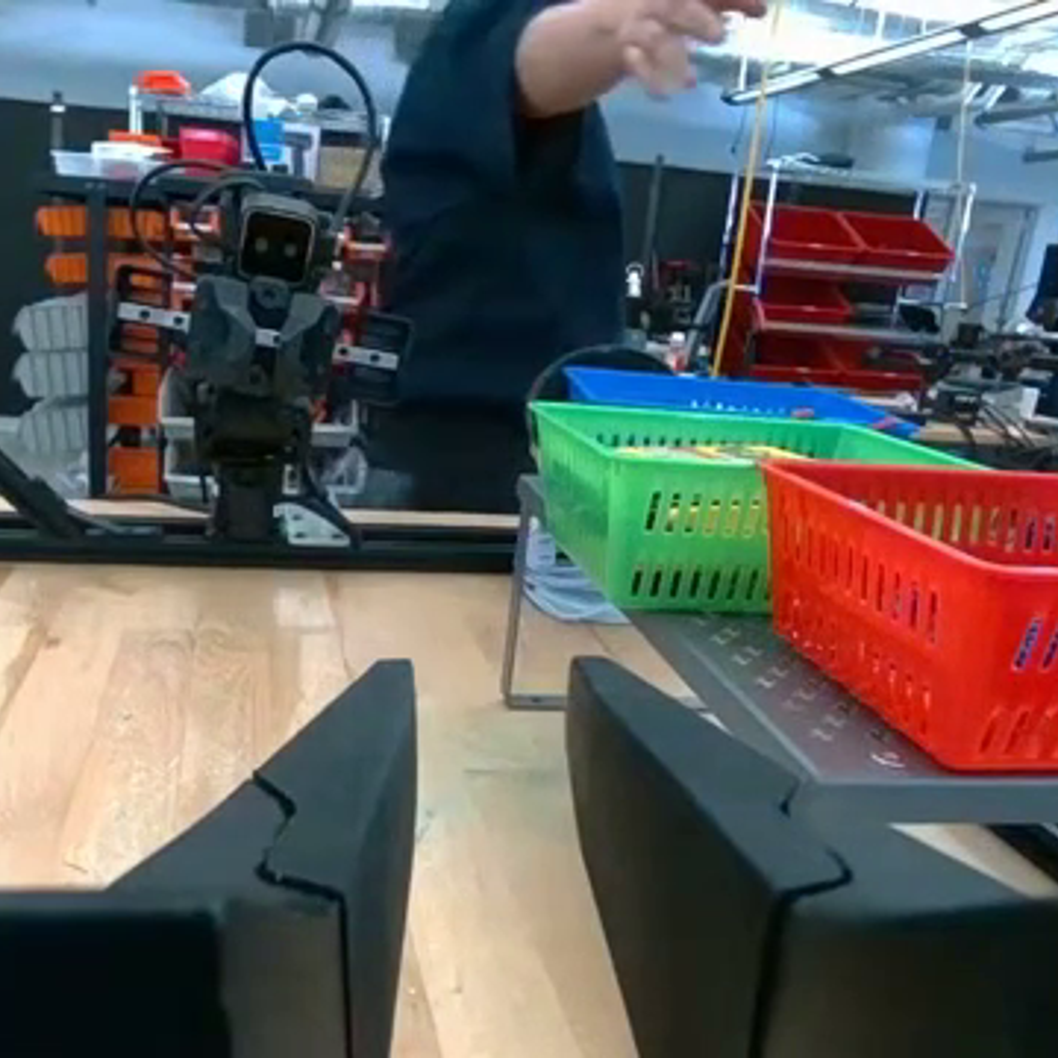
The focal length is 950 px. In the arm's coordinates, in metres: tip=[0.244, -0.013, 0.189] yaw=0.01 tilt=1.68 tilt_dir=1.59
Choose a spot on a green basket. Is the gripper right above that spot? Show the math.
Green basket: pixel (656, 518)
Spot straight below the gripper: below the image
Error right in the image ≈ 0.077 m
Error up in the image ≈ 0.205 m
Image right, in the arm's axes = (cos(yaw), sin(yaw)) = (cos(0.01), sin(0.01)) = (1.000, 0.010)
Image up, in the arm's axes = (-sin(yaw), cos(yaw)) = (-0.010, 1.000)
Move = error right * image right + error up * image up = 0.077 * (1.000, 0.010) + 0.205 * (-0.010, 1.000) = (0.075, 0.206) m
New position = tip + move = (0.244, -0.013) + (0.075, 0.206) = (0.319, 0.193) m
Length of the move = sqrt(0.075^2 + 0.206^2) = 0.219 m
Lined up (within 0.02 m)? 0.219 >= 0.02, so no
